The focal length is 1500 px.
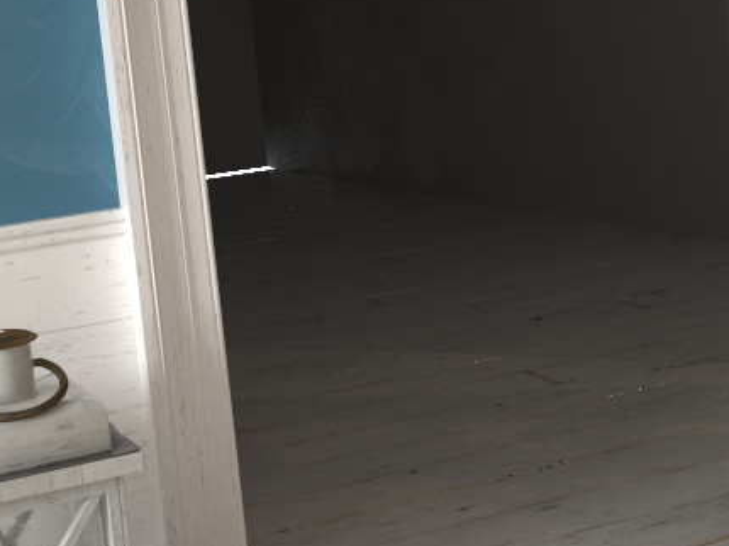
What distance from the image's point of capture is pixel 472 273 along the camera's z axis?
4.70 metres

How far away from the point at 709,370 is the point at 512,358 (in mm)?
486

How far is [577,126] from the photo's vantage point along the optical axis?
5.47m

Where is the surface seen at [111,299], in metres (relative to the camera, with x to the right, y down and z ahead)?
(-0.38, 0.04, 2.27)

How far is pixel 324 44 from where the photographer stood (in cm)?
757

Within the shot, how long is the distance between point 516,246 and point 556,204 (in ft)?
2.18

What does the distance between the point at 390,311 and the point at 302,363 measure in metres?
0.58

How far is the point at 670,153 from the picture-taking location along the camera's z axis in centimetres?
497

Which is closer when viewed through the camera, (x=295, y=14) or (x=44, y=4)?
(x=44, y=4)

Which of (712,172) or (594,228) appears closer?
(712,172)

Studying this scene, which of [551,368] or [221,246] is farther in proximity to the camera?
[221,246]

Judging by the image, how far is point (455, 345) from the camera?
3788 millimetres

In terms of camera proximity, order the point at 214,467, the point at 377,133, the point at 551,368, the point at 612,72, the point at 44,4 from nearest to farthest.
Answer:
the point at 44,4, the point at 214,467, the point at 551,368, the point at 612,72, the point at 377,133

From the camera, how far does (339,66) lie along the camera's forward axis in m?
7.44

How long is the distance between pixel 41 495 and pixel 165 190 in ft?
1.72

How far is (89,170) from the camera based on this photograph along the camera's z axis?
223 centimetres

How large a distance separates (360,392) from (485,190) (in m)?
2.91

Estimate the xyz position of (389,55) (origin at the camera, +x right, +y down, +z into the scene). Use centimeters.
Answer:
(11, -100, 687)

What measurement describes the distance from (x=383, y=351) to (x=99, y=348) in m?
1.59

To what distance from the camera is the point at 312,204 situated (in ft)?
22.3

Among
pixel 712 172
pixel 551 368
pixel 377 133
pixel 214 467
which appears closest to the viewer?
pixel 214 467

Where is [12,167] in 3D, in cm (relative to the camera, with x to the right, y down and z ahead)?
(-52, -15, 219)

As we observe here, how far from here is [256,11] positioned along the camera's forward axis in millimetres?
8426
